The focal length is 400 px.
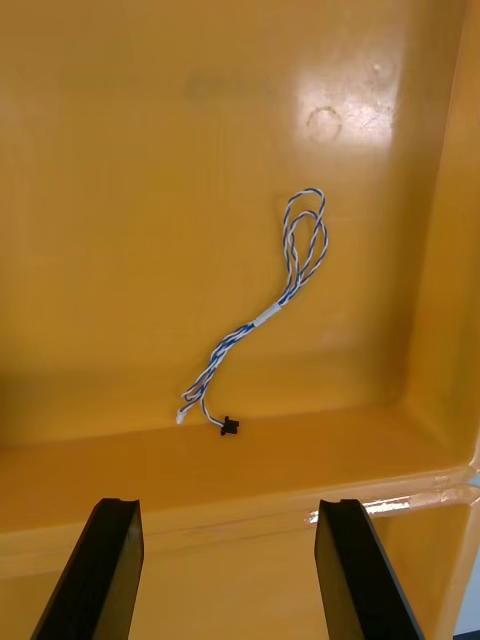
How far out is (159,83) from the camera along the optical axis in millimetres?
193

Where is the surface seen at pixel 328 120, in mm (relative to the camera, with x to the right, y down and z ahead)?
(53, -108, 213)

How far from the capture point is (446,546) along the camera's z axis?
0.279m

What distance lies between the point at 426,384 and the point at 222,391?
0.457 feet

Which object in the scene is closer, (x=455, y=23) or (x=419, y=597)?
(x=455, y=23)

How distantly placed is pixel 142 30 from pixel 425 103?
15.6 centimetres

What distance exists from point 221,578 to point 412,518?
6.44 inches

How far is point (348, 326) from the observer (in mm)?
261

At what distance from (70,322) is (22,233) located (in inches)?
2.14

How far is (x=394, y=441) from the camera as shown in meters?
0.257

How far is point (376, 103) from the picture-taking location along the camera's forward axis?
214 millimetres

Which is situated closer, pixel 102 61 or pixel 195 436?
pixel 102 61

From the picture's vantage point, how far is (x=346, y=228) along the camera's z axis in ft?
0.777

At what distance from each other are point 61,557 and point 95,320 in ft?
0.420

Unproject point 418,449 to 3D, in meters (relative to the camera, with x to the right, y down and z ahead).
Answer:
(0.119, 0.083, 0.250)

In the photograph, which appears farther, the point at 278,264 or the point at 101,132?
the point at 278,264

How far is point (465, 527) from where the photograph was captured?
0.850 feet

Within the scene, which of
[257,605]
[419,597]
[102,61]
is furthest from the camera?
[257,605]

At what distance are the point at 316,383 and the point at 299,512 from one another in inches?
3.33

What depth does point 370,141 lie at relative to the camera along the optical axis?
0.221 m

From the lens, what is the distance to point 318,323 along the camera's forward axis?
25.6 cm

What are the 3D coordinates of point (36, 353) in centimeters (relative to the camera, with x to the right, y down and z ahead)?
(-11.5, 2.0, 23.1)

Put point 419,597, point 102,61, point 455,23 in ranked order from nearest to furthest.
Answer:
1. point 102,61
2. point 455,23
3. point 419,597
